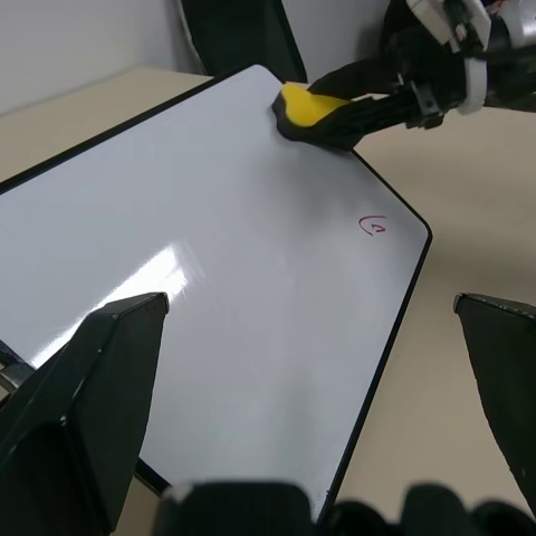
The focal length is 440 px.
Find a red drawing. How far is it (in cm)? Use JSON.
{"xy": [377, 228], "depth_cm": 31.1}
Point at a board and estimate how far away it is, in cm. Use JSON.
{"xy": [283, 250], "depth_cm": 24.7}
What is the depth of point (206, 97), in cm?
27.0
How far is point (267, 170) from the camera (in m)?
0.273
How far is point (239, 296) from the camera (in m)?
0.214
